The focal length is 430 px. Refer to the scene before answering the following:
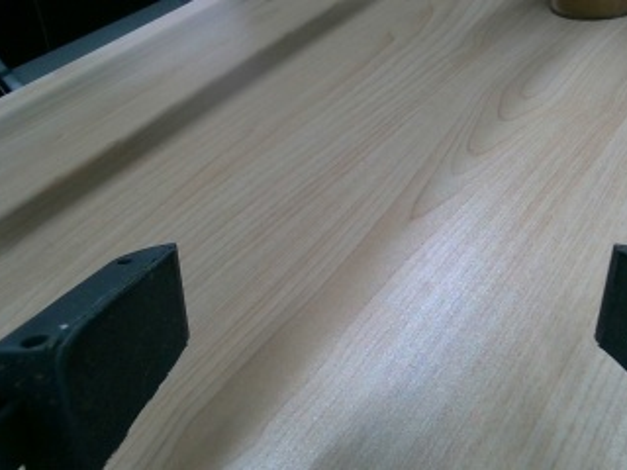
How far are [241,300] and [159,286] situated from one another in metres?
0.076

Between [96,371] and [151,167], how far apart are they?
204 mm

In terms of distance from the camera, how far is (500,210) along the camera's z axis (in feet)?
0.520

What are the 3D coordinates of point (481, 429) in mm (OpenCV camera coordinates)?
(44, 52, 109)

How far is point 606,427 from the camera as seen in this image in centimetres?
10.0

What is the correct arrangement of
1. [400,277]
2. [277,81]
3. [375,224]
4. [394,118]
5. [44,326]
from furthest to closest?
1. [277,81]
2. [394,118]
3. [375,224]
4. [400,277]
5. [44,326]

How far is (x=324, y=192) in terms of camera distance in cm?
19.4

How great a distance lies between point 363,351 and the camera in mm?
134

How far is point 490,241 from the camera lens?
0.490 feet

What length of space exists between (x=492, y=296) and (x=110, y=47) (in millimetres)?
475

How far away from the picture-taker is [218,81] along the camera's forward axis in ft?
1.053

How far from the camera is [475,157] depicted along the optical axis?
0.600ft

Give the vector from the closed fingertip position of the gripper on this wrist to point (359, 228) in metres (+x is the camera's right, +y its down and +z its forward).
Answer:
(0.000, -0.009, 0.061)

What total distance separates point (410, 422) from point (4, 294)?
193mm

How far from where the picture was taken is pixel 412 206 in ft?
0.567

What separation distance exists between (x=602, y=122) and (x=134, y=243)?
0.220 metres

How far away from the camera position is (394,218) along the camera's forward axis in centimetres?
17.1

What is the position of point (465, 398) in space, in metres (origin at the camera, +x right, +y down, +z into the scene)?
(0.042, 0.046, 0.115)

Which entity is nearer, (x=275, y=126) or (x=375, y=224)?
(x=375, y=224)

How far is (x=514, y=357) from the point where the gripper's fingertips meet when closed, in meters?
0.049

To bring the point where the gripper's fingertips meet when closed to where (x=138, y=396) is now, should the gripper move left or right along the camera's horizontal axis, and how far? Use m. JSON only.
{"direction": "left", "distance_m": 0.051}

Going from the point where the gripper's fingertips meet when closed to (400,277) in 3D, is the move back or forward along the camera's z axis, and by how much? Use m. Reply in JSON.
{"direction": "forward", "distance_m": 0.038}

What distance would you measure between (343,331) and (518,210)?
0.266 ft

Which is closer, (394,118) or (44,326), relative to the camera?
(44,326)

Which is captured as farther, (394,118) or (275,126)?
(275,126)

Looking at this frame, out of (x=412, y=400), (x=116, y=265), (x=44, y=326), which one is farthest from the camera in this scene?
(x=412, y=400)

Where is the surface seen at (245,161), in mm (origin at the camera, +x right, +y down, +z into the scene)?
(-36, -39, 231)
